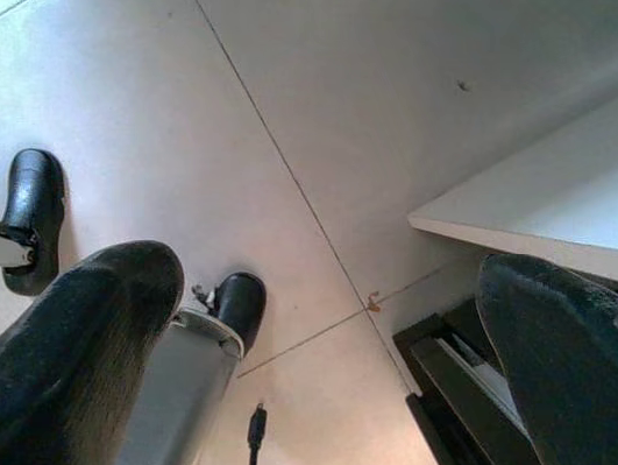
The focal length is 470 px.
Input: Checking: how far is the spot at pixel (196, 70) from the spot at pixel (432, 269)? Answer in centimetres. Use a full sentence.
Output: The vector from the spot at pixel (196, 70) to the spot at pixel (432, 269) has a length of 40.5 cm.
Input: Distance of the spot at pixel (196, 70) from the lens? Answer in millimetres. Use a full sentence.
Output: The spot at pixel (196, 70) has a depth from the camera of 593 mm.
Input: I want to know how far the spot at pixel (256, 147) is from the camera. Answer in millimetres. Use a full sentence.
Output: The z-distance from the camera to the spot at pixel (256, 147) is 613 mm.
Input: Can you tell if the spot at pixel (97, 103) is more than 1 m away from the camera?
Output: No
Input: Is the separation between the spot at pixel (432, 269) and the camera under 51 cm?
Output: No
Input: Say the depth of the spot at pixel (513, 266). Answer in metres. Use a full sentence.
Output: The depth of the spot at pixel (513, 266) is 0.090 m.
